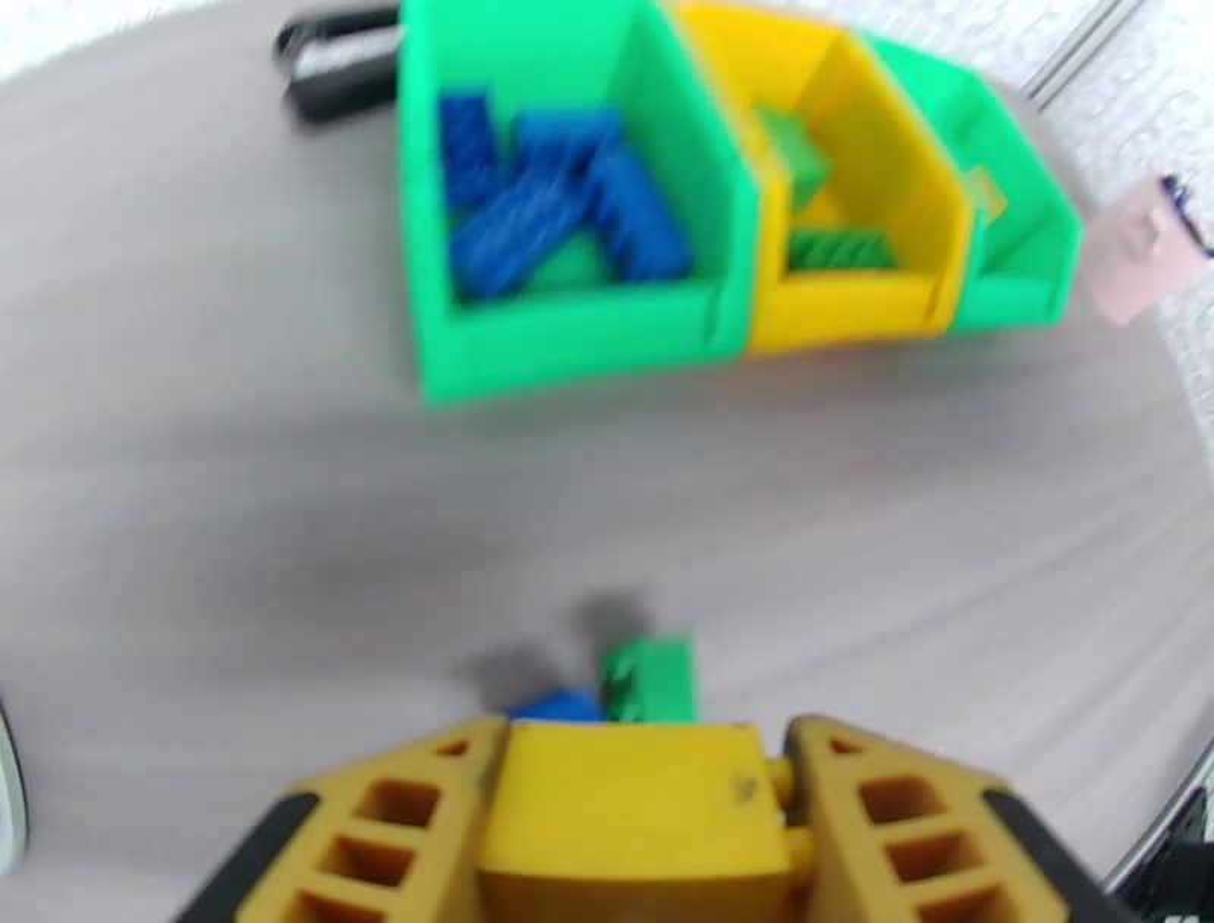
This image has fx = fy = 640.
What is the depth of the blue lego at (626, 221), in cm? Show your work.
Real size ≈ 3.0 cm
Edge pixels: (599, 235), (664, 202)
Apparent size = sqrt((664 - 599)^2 + (235 - 202)^2) = 73 px
Depth = focal length * real size / apparent size = 640 * 3.0 / 73 = 26.3 cm
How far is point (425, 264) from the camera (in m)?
0.178
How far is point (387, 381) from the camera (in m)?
0.227
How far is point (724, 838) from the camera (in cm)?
6.0
